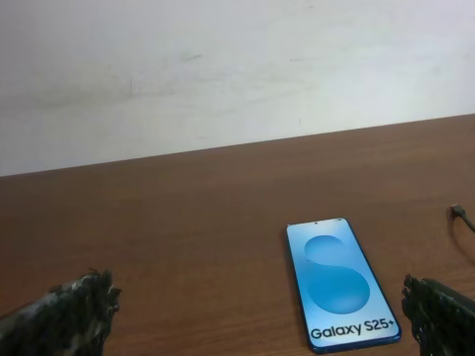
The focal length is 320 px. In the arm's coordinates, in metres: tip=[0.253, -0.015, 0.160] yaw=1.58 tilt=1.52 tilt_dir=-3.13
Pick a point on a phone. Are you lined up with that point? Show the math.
Phone: at (350, 320)
Spot straight below the gripper: below the image
Error right in the image ≈ 0.054 m
Error up in the image ≈ 0.111 m
Image right, in the arm's axes = (cos(yaw), sin(yaw)) = (cos(1.58), sin(1.58)) = (-0.009, 1.000)
Image up, in the arm's axes = (-sin(yaw), cos(yaw)) = (-1.000, -0.009)
Move = error right × image right + error up × image up = 0.054 × (-0.009, 1.000) + 0.111 × (-1.000, -0.009) = (-0.111, 0.053) m
New position = tip + move = (0.253, -0.015) + (-0.111, 0.053) = (0.142, 0.038) m
Distance to move = √((-0.111)² + 0.053²) = 0.123 m
Lined up (within 0.02 m)? 0.123 ≥ 0.02, so no
